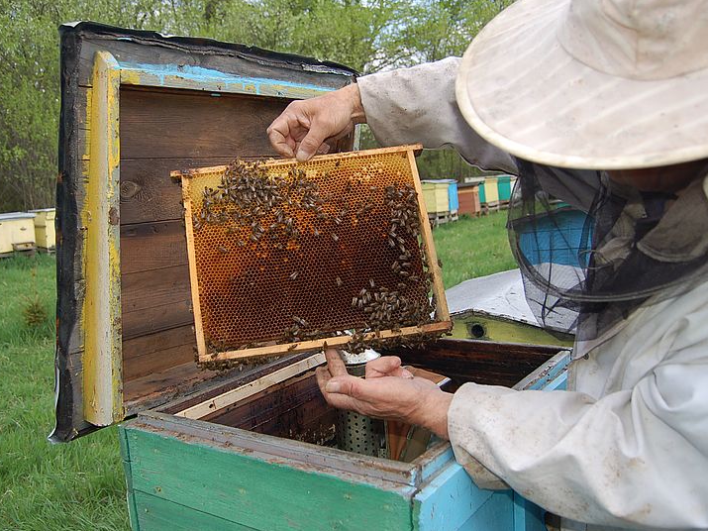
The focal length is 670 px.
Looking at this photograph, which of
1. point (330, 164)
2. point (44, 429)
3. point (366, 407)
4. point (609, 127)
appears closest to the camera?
point (609, 127)

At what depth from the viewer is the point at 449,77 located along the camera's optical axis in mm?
2266

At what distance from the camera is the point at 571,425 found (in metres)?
1.53

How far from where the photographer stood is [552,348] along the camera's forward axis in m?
2.59

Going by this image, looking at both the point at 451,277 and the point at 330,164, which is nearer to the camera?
the point at 330,164

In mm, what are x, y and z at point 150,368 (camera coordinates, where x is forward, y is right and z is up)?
(2273, -705, -354)

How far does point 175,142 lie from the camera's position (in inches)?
90.0

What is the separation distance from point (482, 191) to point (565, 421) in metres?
19.4

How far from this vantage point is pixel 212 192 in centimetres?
210

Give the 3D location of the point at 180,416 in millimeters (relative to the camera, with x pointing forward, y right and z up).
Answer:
(1976, -521, -454)

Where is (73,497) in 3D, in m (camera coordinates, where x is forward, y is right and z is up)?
(3.71, -1.60, -1.32)

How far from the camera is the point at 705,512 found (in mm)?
1363

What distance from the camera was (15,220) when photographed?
39.4ft

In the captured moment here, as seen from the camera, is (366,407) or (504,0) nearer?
(366,407)

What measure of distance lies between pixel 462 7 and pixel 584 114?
3071 cm

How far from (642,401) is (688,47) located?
0.72m

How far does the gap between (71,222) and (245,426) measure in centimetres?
97

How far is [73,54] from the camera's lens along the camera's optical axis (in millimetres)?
1770

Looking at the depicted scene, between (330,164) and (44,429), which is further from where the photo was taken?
(44,429)

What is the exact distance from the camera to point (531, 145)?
1.36m

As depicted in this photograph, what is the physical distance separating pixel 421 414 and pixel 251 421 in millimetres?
873

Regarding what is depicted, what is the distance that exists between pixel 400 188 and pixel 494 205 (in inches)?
779

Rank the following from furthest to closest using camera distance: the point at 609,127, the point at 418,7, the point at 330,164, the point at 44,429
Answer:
the point at 418,7
the point at 44,429
the point at 330,164
the point at 609,127
